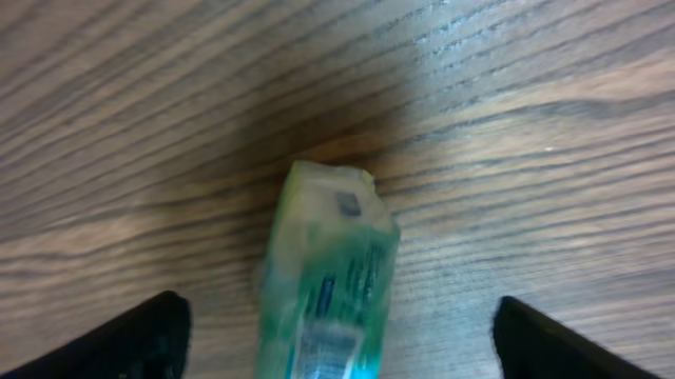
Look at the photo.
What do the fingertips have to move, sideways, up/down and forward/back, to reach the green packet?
To land the fingertips on the green packet, translate the gripper 0.0 cm to the right, 2.8 cm up and 0.5 cm back.
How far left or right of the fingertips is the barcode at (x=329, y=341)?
The sideways correction needed to align the end effector with the barcode at (x=329, y=341) is 0.1 cm to the left.
